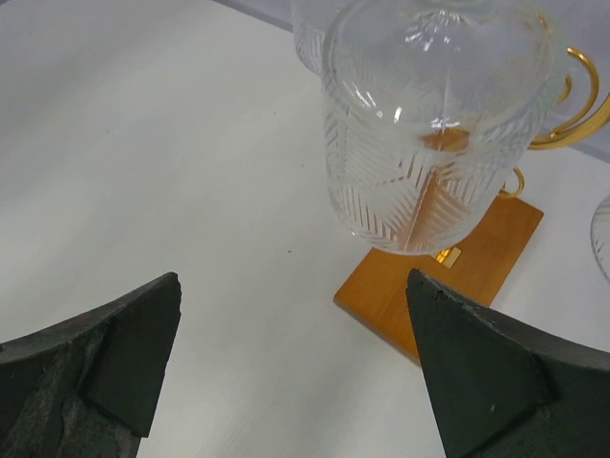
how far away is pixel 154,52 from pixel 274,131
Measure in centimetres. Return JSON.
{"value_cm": 25.2}
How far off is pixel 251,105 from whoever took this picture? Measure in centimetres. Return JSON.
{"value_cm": 50.8}
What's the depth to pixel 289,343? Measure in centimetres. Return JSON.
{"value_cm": 35.5}
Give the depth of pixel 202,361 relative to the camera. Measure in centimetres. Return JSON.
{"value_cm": 34.9}
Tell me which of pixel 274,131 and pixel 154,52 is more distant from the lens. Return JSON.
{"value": "pixel 154,52"}
